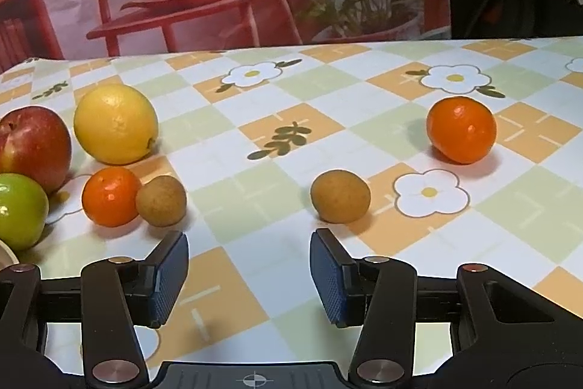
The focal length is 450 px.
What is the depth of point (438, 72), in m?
0.34
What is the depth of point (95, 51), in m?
0.91
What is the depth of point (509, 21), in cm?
108.7
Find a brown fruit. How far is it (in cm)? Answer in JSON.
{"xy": [341, 196], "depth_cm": 20.4}
